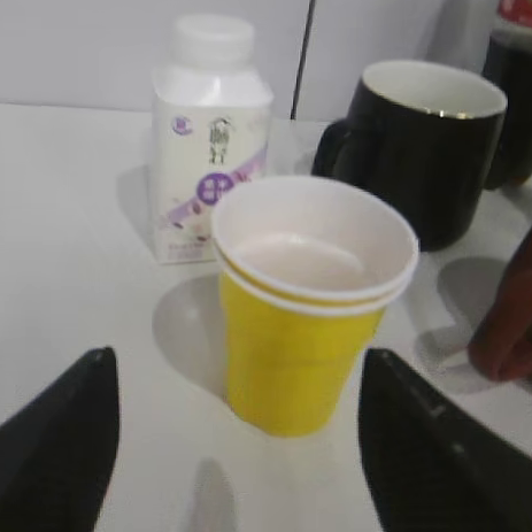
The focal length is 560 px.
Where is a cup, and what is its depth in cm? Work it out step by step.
Position in the image: (415, 141)
Opposite edges: (353, 98), (483, 183)
Size in the image = √((483 - 353)² + (183 - 98)²) = 155 px
Actual size ≈ 8.7 cm
Distance = focal length × actual size / size in the image = 560 × 8.7 / 155 = 31.4 cm
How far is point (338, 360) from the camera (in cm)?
19.4
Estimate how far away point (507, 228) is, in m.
0.37
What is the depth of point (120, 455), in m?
0.21
